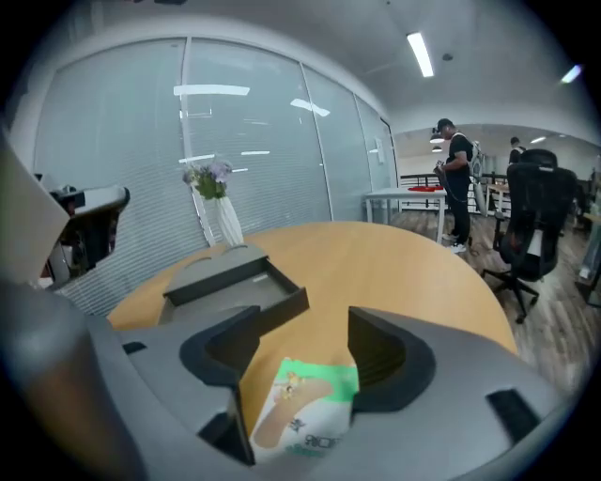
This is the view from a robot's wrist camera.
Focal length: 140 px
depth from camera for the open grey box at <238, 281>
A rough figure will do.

about 28 centimeters

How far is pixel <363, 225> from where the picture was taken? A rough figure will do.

about 54 centimeters

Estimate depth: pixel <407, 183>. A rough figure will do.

about 351 centimeters

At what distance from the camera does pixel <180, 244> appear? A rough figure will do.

about 61 centimeters

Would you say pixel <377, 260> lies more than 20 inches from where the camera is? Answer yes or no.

no

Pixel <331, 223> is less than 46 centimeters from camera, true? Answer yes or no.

no

